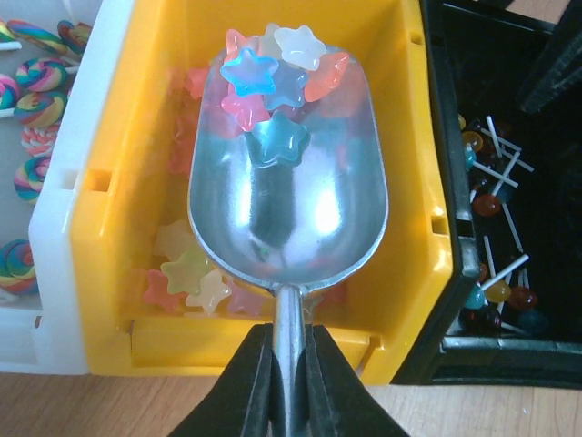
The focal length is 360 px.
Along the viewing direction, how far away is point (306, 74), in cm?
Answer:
13.2 cm
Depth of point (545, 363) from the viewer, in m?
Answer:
0.162 m
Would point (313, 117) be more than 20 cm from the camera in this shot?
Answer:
No
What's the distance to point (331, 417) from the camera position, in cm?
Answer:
5.4 cm
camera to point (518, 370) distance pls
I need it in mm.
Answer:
161 mm
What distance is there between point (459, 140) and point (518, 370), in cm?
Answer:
10.9 cm
